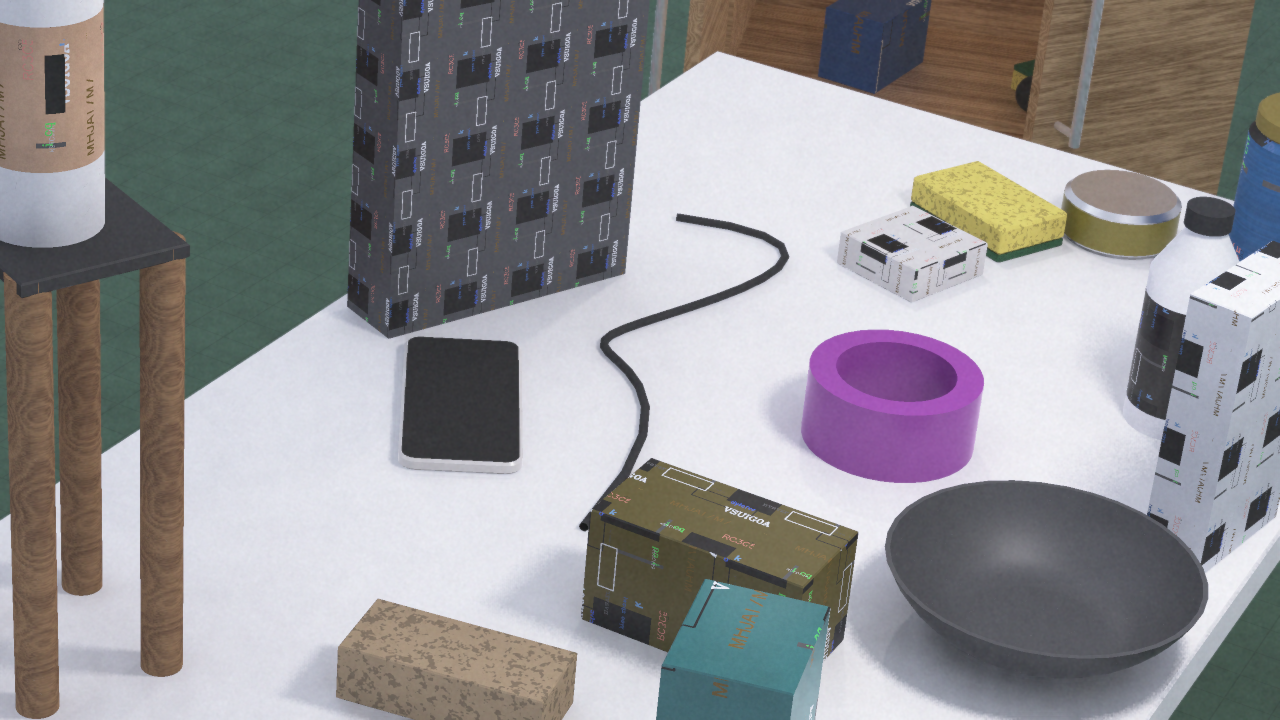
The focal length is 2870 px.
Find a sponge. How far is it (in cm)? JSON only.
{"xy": [990, 209], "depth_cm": 205.7}
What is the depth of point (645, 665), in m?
1.572
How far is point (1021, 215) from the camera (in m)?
2.052
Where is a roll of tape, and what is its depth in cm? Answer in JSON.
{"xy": [888, 428], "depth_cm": 174.7}
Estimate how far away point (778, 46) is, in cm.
316.0
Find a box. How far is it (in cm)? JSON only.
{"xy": [911, 253], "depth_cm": 198.6}
